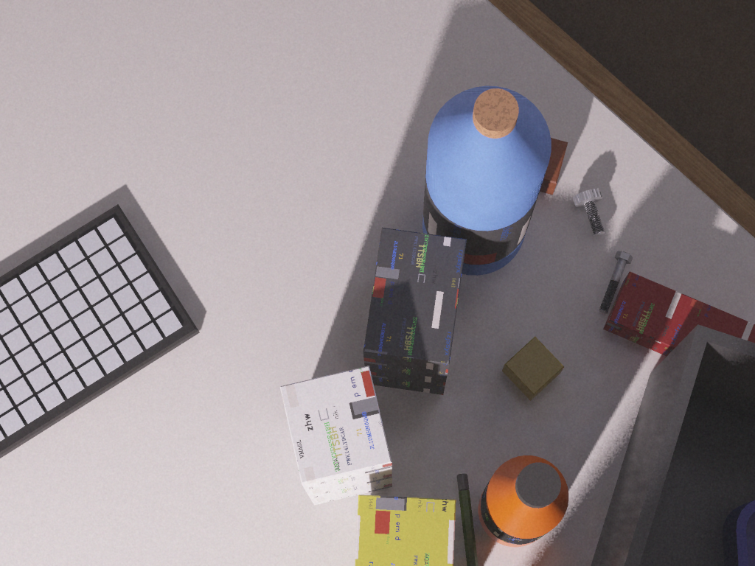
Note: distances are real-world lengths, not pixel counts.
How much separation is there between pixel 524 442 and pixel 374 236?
0.215m

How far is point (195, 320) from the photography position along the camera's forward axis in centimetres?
137.9

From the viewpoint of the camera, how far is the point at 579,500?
1344mm

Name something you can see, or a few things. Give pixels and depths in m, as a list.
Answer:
- box [413,310]: 1.220 m
- bolt [590,208]: 1.380 m

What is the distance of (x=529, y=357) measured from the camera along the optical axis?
1335 millimetres

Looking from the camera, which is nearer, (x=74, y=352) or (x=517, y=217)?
(x=517, y=217)

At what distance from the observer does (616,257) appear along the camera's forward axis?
137.9 cm

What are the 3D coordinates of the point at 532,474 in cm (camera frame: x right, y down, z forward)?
(10.6, 13.1, 111.9)

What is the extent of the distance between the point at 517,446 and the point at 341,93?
34.1 centimetres

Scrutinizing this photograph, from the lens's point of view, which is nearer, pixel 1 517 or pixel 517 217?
pixel 517 217

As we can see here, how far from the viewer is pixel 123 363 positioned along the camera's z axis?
1.358 m

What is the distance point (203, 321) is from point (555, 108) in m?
0.354

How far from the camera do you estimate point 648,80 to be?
2260 mm

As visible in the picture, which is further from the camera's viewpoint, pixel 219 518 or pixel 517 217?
pixel 219 518

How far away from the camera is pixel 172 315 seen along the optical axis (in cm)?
136.3

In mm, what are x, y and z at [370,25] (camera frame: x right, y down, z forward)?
(-6, -225, 1434)

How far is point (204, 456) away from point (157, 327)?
114mm

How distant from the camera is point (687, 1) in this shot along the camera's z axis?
1973 mm
